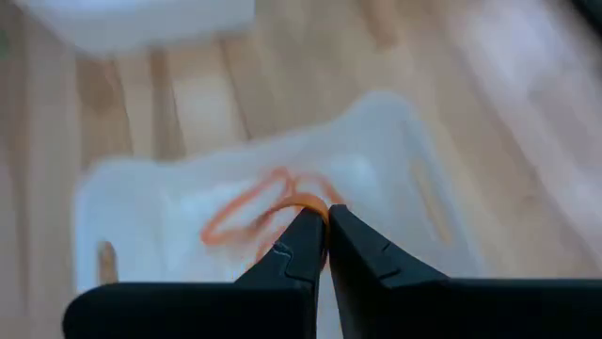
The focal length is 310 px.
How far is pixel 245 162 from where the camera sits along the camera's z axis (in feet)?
0.825

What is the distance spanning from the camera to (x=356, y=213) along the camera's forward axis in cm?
23.7

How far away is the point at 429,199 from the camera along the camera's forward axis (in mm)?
243

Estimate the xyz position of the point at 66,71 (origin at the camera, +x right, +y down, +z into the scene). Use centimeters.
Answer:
(-21.9, -9.1, 28.4)

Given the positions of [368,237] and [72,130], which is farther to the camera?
[72,130]

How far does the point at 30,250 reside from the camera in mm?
229

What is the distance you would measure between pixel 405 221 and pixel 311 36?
0.633 feet

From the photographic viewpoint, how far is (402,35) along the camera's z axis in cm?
29.8

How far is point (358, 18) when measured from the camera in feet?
1.001

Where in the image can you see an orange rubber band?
(259, 212)

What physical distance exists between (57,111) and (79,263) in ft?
0.453

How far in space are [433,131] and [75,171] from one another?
0.987 feet

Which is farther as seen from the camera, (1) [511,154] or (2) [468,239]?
(1) [511,154]

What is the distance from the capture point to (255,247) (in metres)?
0.226

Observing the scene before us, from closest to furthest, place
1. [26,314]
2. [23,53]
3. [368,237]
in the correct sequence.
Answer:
[368,237]
[26,314]
[23,53]

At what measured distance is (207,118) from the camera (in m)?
0.267

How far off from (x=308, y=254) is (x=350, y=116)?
21.3 centimetres

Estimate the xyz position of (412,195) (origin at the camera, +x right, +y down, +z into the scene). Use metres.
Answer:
(0.089, 0.021, 0.244)
